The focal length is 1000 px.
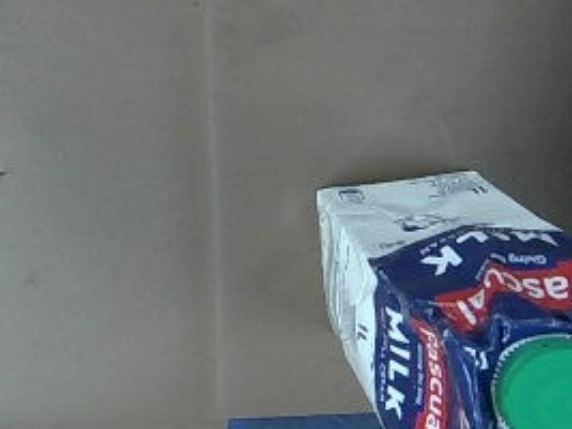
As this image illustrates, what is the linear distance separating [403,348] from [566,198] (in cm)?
18.0

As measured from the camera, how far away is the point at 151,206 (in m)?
0.46

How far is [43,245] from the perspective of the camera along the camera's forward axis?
0.46 meters

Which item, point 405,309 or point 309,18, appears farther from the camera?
point 309,18

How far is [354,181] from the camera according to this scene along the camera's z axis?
18.41 inches

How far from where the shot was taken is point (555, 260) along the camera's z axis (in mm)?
327

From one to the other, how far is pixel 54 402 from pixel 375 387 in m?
0.18

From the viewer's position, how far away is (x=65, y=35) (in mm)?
433

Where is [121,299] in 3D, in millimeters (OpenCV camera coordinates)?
(-77, 40, 467)

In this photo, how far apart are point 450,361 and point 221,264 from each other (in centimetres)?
18.5

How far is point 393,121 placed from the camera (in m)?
0.46

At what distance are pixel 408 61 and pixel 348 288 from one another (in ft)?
0.38

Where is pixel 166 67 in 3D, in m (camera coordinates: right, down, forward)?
(-0.054, -0.066, 0.443)

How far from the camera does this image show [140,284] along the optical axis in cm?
46.6

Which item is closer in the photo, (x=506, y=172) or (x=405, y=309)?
(x=405, y=309)

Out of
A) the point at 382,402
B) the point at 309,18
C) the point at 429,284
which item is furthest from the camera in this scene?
the point at 309,18

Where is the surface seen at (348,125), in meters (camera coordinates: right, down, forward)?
(0.028, -0.041, 0.461)

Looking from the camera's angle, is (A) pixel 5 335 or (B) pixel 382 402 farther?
(A) pixel 5 335

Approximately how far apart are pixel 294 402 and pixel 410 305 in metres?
0.18

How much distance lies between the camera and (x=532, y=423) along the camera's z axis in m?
0.29

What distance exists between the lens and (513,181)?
1.567 ft

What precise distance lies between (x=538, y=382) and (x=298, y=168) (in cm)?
19.6

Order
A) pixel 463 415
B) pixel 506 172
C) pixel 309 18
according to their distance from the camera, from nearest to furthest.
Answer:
pixel 463 415, pixel 309 18, pixel 506 172
